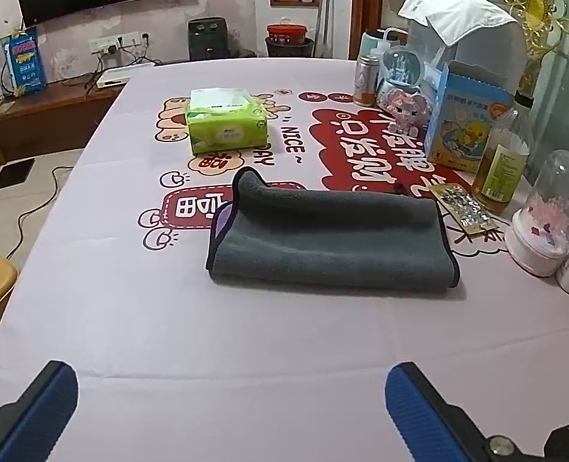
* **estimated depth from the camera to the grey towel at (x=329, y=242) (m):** 0.455
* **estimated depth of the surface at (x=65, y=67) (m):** 1.979
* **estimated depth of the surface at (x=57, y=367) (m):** 0.087
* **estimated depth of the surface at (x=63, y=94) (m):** 1.839
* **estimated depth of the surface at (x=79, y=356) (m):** 0.330
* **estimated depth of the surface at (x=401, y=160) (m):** 0.630
